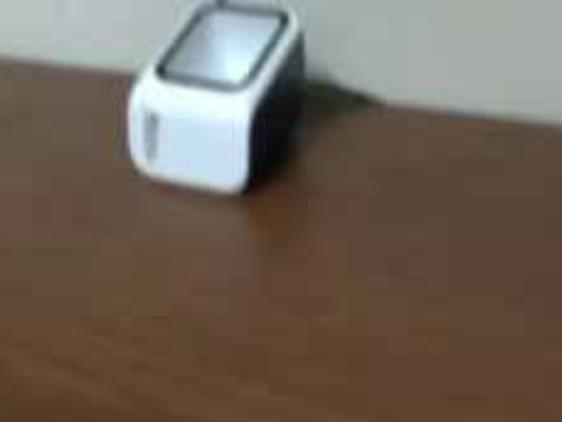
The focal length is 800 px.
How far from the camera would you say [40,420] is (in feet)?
1.213

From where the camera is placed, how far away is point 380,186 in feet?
1.751

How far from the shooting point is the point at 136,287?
453 millimetres

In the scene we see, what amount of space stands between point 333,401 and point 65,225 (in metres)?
0.228

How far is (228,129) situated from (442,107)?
0.208 m

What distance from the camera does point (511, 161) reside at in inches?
21.82

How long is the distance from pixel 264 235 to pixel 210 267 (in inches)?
1.71

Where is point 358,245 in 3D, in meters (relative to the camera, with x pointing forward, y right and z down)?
(0.477, 0.047, 0.021)

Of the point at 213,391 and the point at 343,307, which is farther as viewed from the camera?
the point at 343,307

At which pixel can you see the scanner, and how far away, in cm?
(215, 97), 51.5 cm

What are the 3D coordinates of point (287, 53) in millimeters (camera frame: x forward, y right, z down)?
(536, 6, -104)

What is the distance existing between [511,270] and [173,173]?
232mm

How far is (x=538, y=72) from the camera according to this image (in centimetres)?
59.3

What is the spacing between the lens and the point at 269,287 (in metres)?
0.446

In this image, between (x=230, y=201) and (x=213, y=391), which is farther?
(x=230, y=201)

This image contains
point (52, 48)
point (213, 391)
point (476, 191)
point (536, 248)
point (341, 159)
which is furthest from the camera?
point (52, 48)

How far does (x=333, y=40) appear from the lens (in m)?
0.647

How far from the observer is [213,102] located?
0.515 metres
